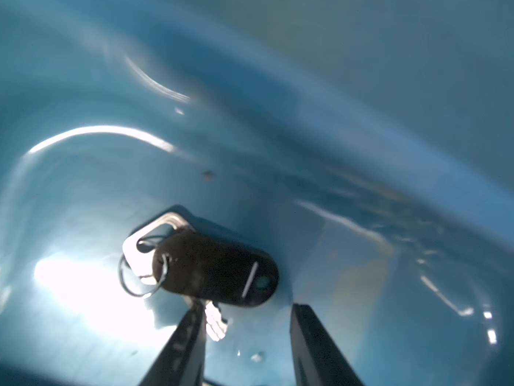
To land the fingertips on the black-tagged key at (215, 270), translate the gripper 2 cm to the left, 2 cm up and 1 cm forward.
